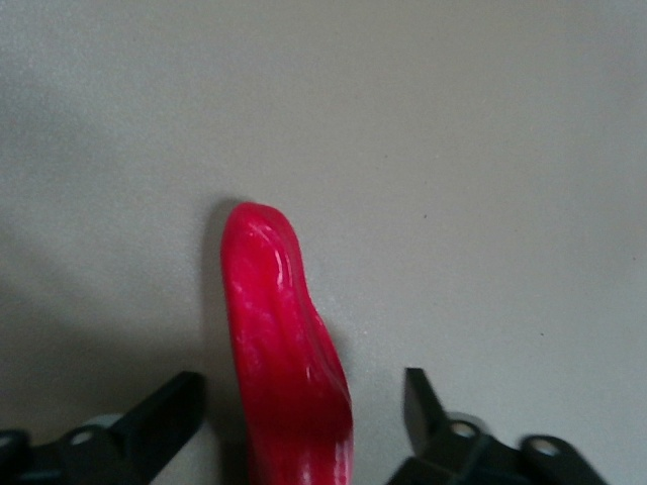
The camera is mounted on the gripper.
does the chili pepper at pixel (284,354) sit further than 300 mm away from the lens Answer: nope
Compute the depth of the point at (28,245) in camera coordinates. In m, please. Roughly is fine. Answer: approx. 0.12 m
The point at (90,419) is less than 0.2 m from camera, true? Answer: yep
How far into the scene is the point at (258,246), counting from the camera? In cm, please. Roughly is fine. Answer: approx. 12 cm
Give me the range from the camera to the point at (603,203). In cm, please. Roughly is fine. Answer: approx. 25 cm
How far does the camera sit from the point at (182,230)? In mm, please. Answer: approx. 135 mm
